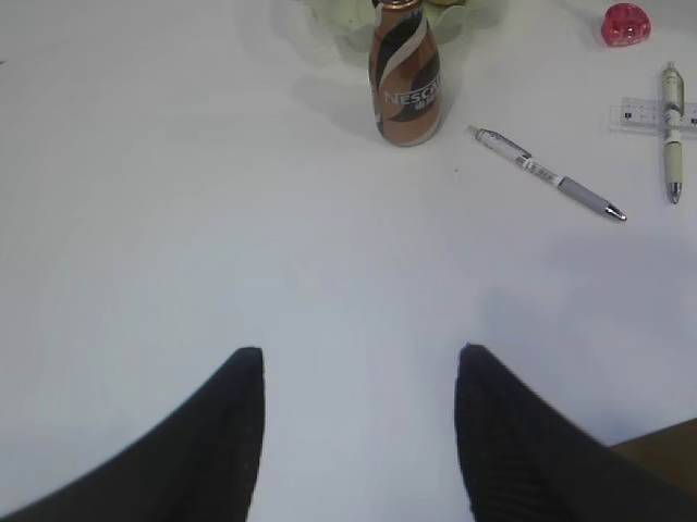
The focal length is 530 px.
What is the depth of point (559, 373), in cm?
36.1
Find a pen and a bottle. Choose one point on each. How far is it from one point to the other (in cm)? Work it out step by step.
Pen: pixel (502, 146), depth ≈ 44.9 cm
Bottle: pixel (405, 62), depth ≈ 39.5 cm
Gap across the image ≈ 10.1 cm
Depth gap = 44.9 − 39.5 = 5.4 cm
Straight-line distance = √(gap across the image² + depth gap²) = √(10.1² + 5.4²) = 11.5 cm
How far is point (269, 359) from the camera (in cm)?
39.7
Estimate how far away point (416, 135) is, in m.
0.457
